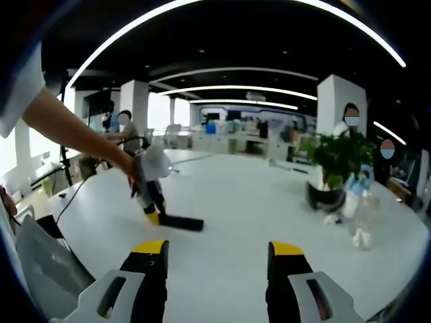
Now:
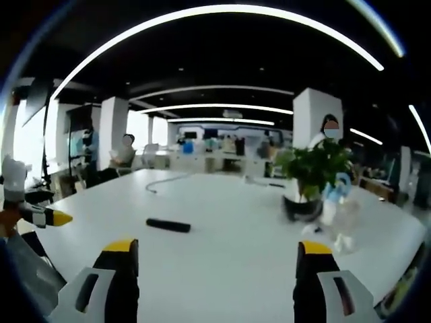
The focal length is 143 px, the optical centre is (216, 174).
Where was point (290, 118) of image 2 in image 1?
[314, 104]
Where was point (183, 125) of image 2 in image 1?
[206, 106]
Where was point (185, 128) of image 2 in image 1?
[208, 109]
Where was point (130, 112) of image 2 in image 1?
[150, 94]
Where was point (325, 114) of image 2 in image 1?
[347, 102]
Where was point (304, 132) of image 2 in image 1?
[328, 119]
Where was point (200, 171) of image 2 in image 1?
[223, 151]
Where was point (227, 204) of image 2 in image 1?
[251, 187]
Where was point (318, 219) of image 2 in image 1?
[340, 210]
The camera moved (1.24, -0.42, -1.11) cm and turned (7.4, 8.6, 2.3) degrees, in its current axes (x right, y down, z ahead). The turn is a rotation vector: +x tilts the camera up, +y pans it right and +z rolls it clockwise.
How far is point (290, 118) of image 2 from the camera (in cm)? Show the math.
Match in image 1: (314, 104)
Lens distortion: too large to triangulate
Depth by eye: about 494.2 cm
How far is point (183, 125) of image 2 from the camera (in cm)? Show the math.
Match in image 1: (206, 106)
Lens distortion: too large to triangulate
Depth by eye: about 537.0 cm
